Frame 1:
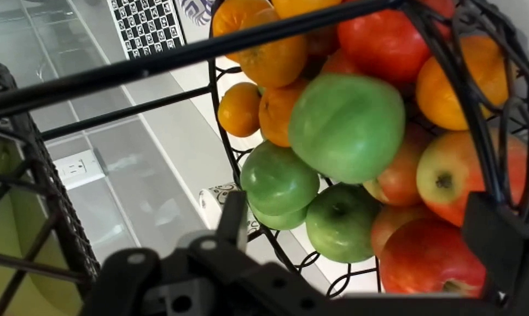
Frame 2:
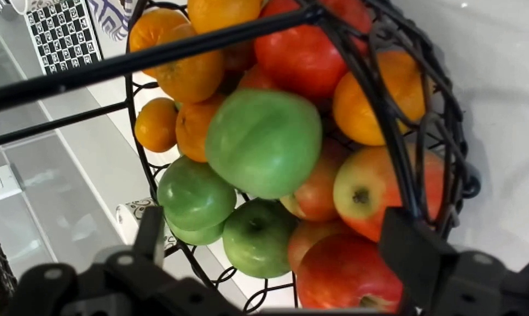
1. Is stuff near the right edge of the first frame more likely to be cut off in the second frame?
no
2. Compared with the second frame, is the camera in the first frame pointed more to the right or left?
left
